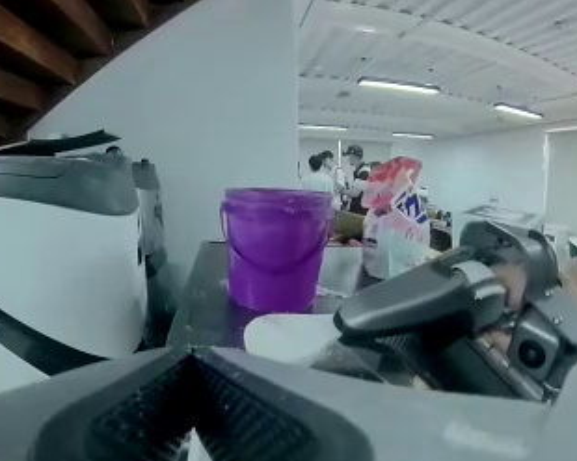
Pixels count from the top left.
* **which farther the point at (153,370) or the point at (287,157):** The point at (287,157).
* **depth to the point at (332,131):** 177.0 inches.
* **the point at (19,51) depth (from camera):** 26.5 inches.
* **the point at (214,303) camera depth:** 15.5 inches.
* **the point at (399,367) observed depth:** 6.8 inches.
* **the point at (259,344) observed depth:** 6.3 inches.
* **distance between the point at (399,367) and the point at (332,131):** 183.9 inches.
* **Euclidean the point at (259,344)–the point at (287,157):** 64.0 inches.
